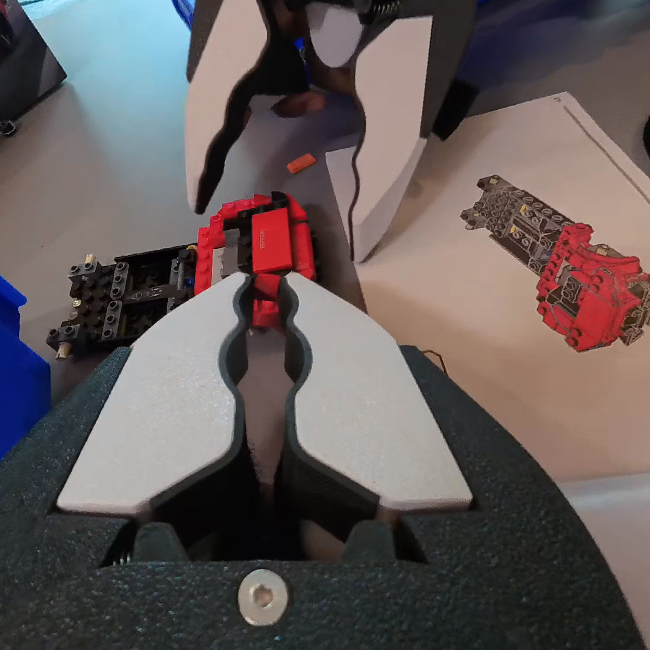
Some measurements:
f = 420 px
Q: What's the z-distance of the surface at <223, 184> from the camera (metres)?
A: 0.240 metres.
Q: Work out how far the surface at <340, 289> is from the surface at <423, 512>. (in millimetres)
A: 133 millimetres.
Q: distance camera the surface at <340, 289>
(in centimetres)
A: 19.3 centimetres.
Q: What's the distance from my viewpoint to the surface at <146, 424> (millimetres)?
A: 73 millimetres.
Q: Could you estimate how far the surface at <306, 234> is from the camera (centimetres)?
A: 18.1 centimetres.
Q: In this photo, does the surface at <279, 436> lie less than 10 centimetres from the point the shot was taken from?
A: No.
